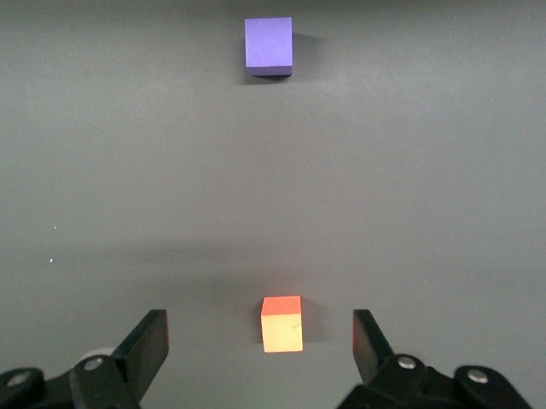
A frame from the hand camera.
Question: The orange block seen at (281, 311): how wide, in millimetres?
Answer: 59 mm

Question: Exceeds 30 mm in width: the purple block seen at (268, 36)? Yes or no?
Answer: yes

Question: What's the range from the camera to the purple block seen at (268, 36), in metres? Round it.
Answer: 0.42 m

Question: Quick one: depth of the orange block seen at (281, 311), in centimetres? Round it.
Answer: 51 cm

